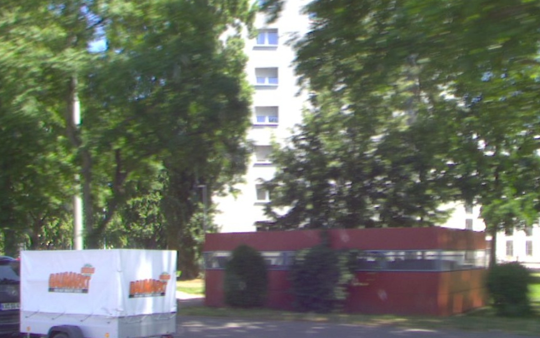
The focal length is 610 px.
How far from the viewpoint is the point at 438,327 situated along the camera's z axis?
11.6 meters

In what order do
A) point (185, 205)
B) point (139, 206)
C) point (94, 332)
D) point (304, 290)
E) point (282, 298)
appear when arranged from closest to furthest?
point (94, 332), point (304, 290), point (282, 298), point (185, 205), point (139, 206)

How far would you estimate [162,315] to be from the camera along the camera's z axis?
27.5ft

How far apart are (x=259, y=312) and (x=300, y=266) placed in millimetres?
1526

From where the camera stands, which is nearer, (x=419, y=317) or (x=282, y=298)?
(x=419, y=317)

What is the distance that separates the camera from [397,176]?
78.4 ft

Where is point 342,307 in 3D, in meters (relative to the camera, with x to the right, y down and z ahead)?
(2.02, 3.69, 16.69)

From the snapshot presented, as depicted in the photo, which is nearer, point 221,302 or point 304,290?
point 304,290

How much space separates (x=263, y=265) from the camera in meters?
16.5

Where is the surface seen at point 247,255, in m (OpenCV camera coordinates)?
(-0.59, 2.26, 16.47)

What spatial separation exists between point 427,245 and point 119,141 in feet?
28.4

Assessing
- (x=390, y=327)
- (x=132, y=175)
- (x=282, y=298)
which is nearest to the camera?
(x=390, y=327)

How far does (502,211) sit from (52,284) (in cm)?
2640

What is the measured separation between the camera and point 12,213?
2074 cm

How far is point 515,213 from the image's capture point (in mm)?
29937

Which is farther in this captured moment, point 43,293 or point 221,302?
point 221,302

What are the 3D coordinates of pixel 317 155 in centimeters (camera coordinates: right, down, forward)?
(217, -55, 2810)

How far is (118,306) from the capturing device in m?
8.08

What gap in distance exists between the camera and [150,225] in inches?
2875

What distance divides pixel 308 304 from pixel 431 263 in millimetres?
3368

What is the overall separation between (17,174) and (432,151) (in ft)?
45.5

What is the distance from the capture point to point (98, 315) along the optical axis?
8262 mm

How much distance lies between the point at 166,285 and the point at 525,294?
848 cm
